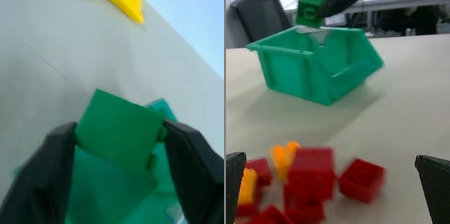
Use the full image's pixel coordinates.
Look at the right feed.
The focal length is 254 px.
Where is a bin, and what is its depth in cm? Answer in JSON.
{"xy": [313, 69], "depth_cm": 36.1}
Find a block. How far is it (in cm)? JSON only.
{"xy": [312, 5], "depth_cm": 29.2}
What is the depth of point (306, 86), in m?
0.39
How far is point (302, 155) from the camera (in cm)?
21.7
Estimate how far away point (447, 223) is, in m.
0.08
